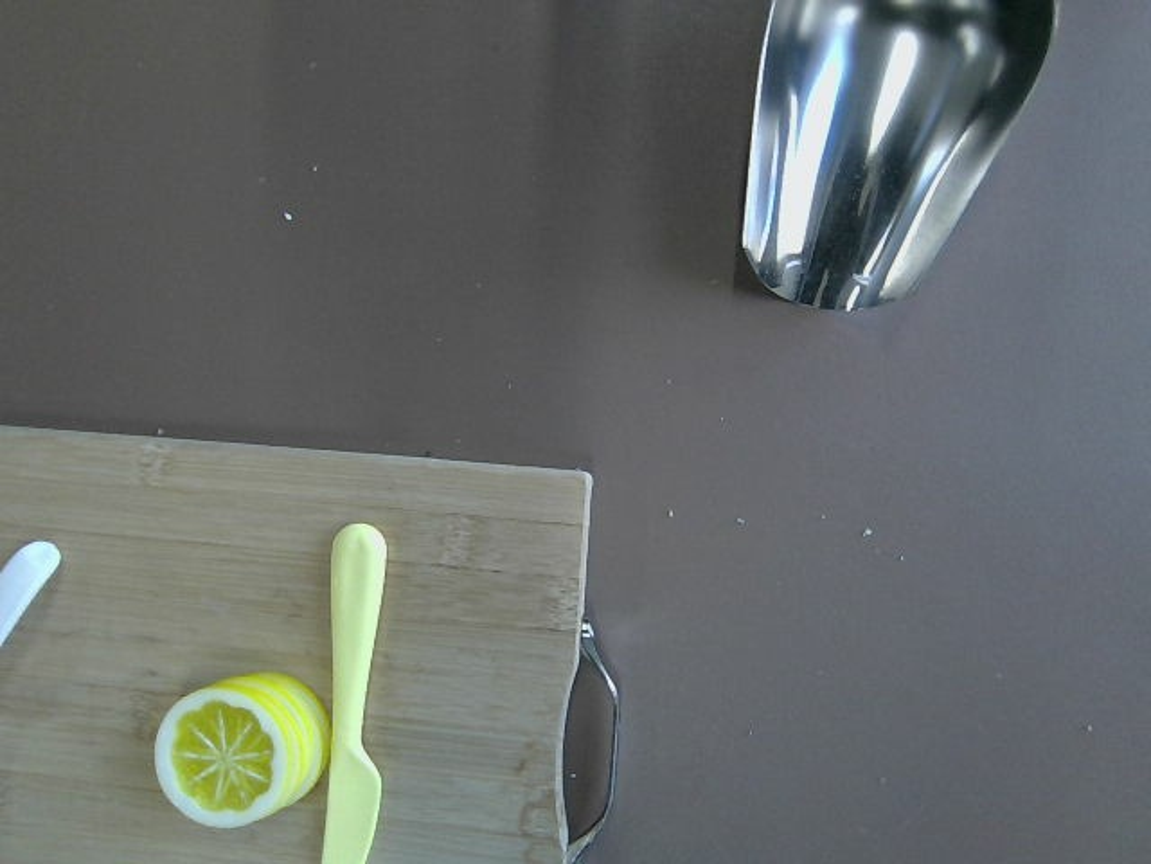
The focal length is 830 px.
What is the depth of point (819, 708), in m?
0.346
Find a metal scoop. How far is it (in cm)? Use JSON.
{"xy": [889, 99], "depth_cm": 30.7}
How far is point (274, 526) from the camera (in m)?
0.348
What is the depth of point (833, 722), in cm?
34.6
